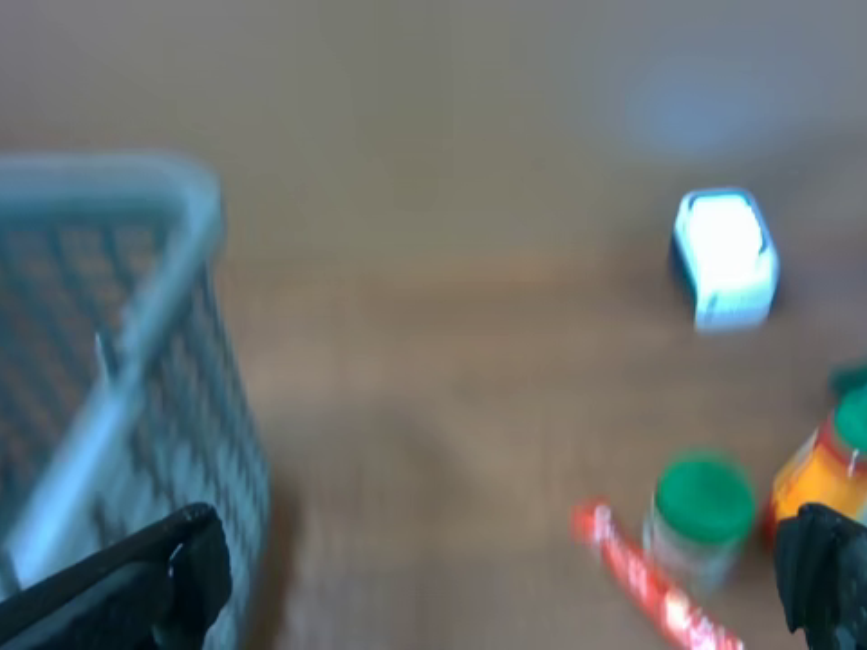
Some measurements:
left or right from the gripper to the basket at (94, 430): left
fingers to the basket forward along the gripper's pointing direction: 11.1 cm
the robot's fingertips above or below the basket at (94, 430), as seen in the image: below
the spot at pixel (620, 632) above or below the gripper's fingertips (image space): below
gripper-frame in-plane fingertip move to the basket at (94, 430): left 15.9 cm, then down 6.1 cm
